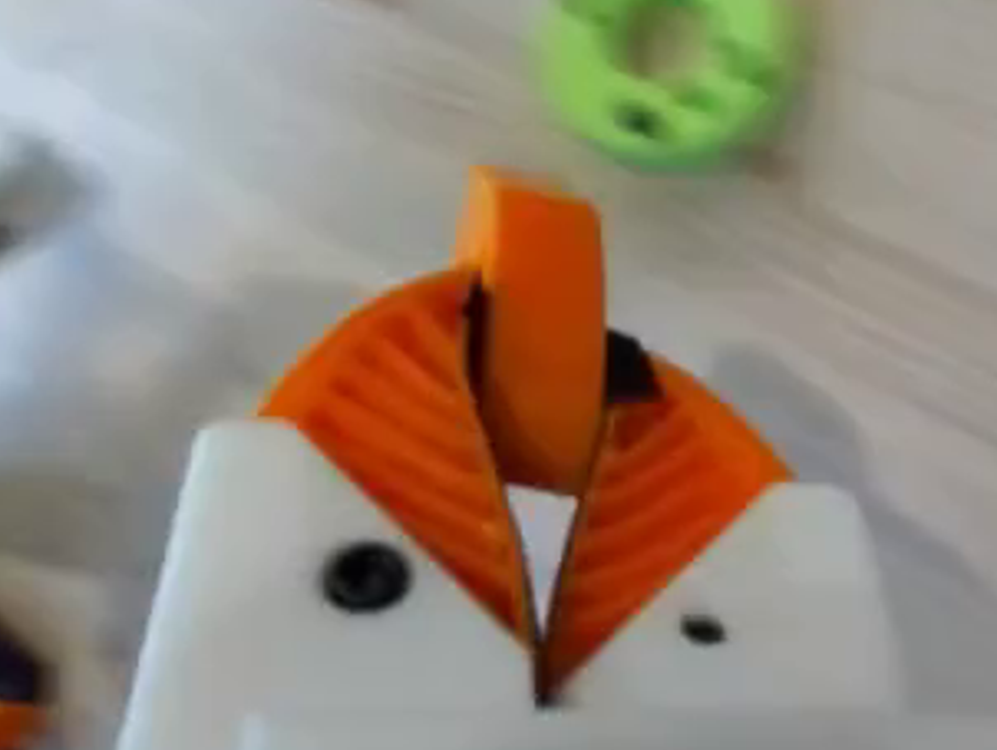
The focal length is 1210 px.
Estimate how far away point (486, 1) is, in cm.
46.7
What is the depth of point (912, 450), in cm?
37.3
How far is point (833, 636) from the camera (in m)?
0.14
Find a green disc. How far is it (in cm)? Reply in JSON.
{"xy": [665, 117], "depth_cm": 41.0}
